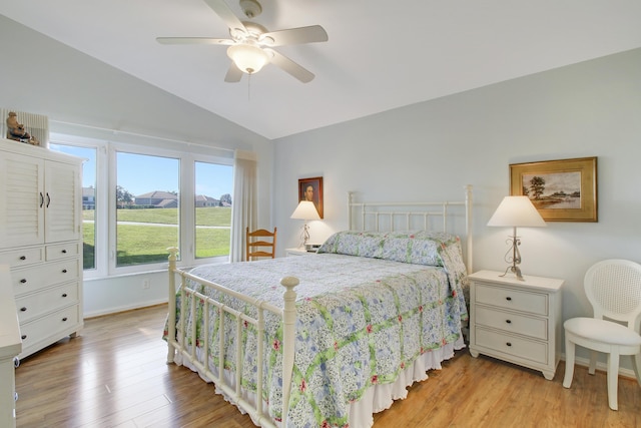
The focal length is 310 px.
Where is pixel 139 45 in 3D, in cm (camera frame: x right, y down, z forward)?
(-185, -172, 312)

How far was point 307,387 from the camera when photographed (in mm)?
1413

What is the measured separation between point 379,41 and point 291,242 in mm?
3134

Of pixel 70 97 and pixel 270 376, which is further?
pixel 70 97

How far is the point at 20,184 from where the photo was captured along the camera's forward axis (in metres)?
2.43

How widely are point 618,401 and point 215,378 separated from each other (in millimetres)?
2634

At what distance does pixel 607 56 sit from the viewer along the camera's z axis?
7.63 feet

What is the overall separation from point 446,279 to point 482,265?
0.67 m

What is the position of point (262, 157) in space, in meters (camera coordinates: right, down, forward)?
(-0.95, -0.92, 5.03)

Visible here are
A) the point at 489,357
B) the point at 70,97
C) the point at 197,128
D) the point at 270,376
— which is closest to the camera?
the point at 270,376

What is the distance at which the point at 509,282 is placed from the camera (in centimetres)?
240

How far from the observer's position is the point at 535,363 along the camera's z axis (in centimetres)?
228

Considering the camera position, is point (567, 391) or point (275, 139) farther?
point (275, 139)

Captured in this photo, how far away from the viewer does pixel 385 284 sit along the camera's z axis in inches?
79.7

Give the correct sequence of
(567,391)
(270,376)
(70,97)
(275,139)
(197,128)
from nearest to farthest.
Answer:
(270,376) < (567,391) < (70,97) < (197,128) < (275,139)

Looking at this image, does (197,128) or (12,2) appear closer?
(12,2)

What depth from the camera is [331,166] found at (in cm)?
427

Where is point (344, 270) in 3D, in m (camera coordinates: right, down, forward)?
(0.19, 0.45, 2.44)

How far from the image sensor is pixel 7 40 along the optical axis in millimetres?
2926

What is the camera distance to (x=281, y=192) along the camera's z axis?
5.04 meters

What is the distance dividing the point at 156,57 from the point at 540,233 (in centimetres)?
414

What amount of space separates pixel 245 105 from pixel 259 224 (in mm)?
1838

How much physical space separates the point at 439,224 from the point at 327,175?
1.72 meters
